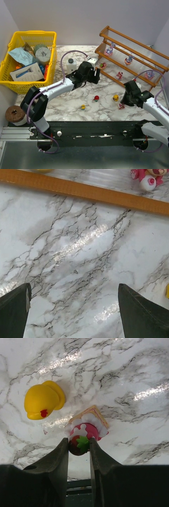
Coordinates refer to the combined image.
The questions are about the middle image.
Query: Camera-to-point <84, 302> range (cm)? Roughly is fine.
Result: Approx. 28 centimeters.
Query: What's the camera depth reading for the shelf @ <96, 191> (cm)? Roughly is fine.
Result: Approx. 28 centimeters.
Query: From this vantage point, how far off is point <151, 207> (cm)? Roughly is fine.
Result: Approx. 30 centimeters.
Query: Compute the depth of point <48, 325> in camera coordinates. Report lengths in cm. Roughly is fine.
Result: Approx. 26 centimeters.
